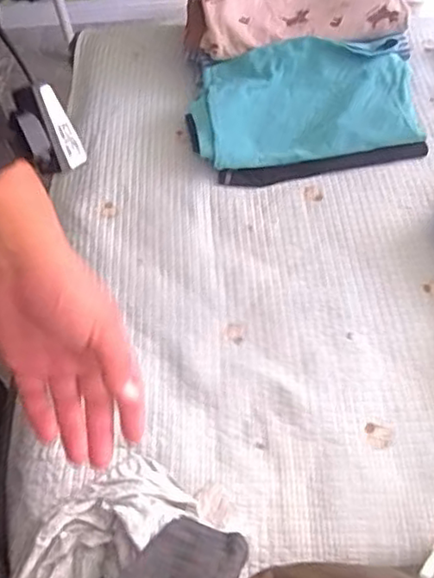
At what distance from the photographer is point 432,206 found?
3.502 feet

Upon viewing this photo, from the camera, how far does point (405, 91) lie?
1148 millimetres

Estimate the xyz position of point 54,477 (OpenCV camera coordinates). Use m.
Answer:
(-0.196, 0.215, 0.869)

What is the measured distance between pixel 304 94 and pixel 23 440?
72.6 cm

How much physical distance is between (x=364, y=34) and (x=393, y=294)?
19.82 inches

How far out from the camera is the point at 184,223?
42.58 inches

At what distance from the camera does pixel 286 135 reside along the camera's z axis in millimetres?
1121

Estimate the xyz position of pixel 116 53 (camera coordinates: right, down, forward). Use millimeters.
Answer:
(-219, -514, 1327)

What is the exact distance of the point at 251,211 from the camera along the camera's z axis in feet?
3.587

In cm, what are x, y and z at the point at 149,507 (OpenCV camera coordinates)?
(-7.4, 23.3, 80.9)

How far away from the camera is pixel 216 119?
3.710 feet

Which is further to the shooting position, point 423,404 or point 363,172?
point 363,172

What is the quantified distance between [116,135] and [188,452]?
0.587m

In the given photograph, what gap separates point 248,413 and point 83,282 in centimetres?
49.3

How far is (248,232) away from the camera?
3.534ft

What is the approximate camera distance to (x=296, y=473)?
0.873m

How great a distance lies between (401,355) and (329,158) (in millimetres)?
362

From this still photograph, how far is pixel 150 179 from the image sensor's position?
112.7 cm

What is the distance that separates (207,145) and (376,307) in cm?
40.0
